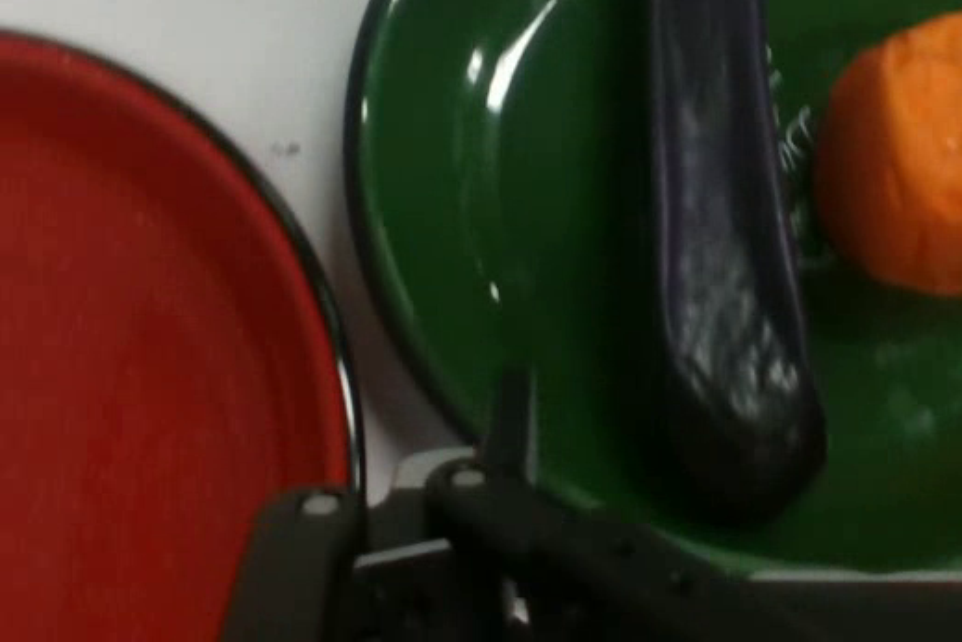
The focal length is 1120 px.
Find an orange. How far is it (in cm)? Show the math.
Location: (953, 151)
Edges: (951, 13), (951, 295)
Apparent size = 295 − 13 = 282 px
Physical size ≈ 6.8 cm
Depth = focal length × physical size ÷ apparent size = 1120 × 6.8 ÷ 282 = 27.0 cm
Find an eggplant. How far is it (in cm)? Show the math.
Location: (723, 216)
Edges: (651, 142), (775, 130)
Apparent size = √((775 − 651)² + (142 − 130)²) = 125 px
Physical size ≈ 2.9 cm
Depth = focal length × physical size ÷ apparent size = 1120 × 2.9 ÷ 125 = 26.0 cm
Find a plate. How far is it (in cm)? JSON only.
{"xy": [501, 123], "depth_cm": 30.1}
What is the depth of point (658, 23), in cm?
27.7
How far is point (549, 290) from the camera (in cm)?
28.7
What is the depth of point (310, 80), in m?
0.31
